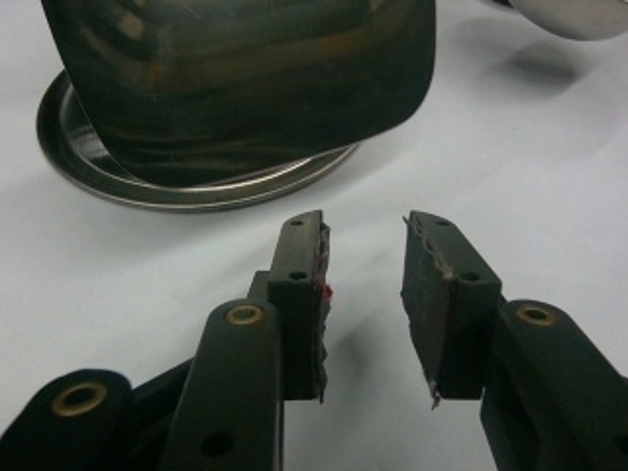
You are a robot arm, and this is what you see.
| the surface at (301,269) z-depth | 6.9 cm |
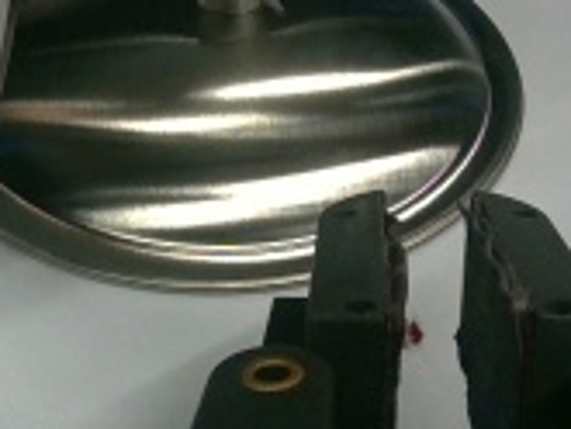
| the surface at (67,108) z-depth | 16.6 cm |
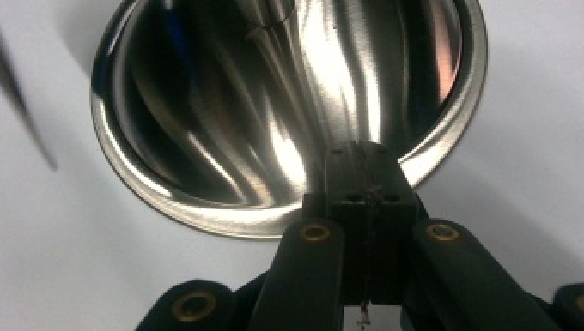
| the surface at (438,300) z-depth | 6.0 cm |
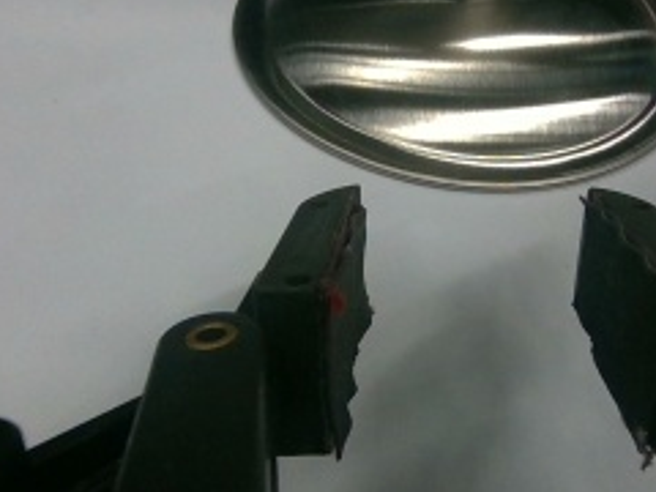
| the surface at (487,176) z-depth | 14.1 cm |
